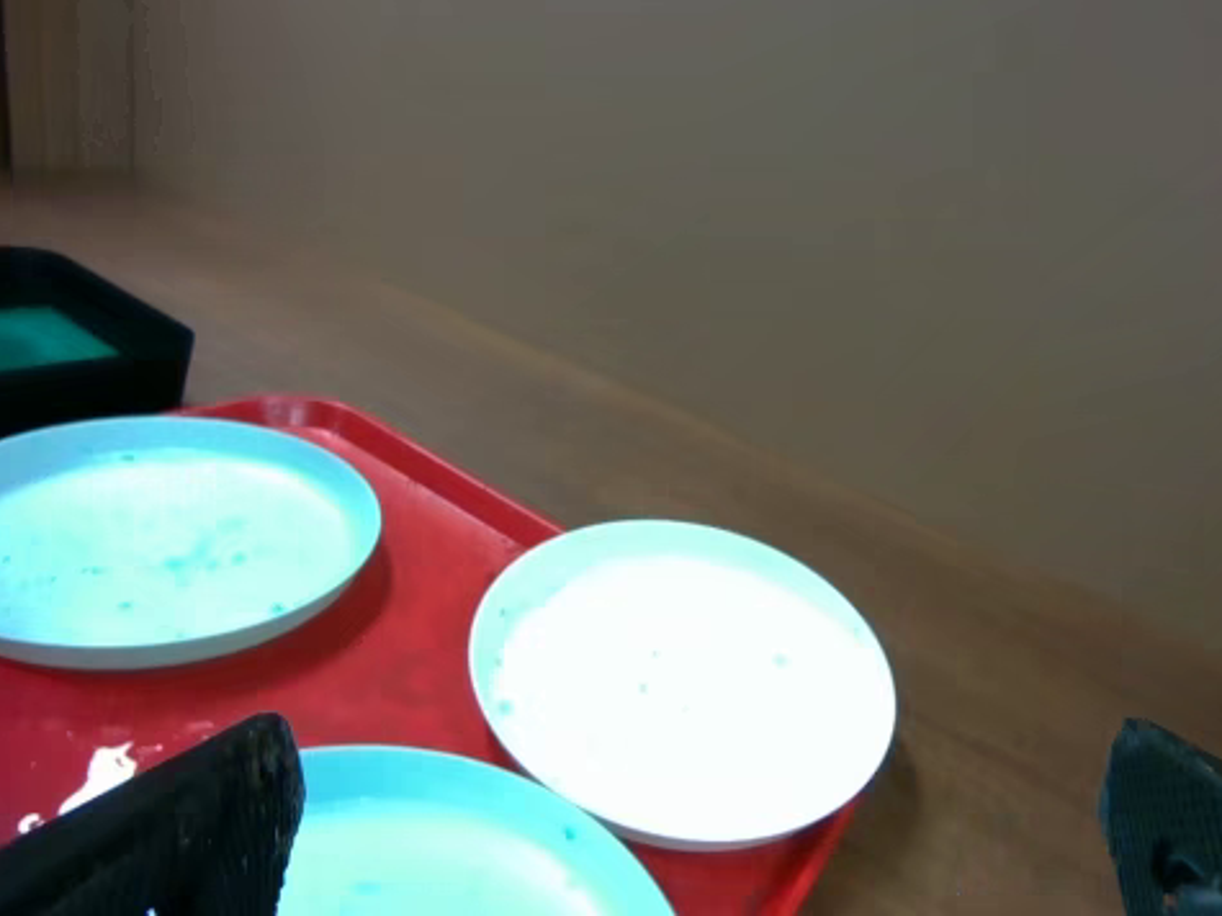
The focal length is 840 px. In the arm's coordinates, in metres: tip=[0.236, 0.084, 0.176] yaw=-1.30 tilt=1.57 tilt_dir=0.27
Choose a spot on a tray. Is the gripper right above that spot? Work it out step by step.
Tray: pixel (3, 724)
Going straight down, the gripper lands: below the image
Offset right in the image ≈ -0.196 m
Offset up in the image ≈ 0.144 m
Image right, in the arm's axes = (cos(yaw), sin(yaw)) = (cos(-1.30), sin(-1.30)) = (0.267, -0.964)
Image up, in the arm's axes = (-sin(yaw), cos(yaw)) = (0.964, 0.267)
Move = offset right * image right + offset up * image up = -0.196 * (0.267, -0.964) + 0.144 * (0.964, 0.267) = (0.086, 0.227) m
Goal = tip + move = (0.236, 0.084) + (0.086, 0.227) = (0.322, 0.311) m
Length of the move = sqrt(0.086^2 + 0.227^2) = 0.243 m
Lined up (within 0.02 m)? 0.243 >= 0.02, so no
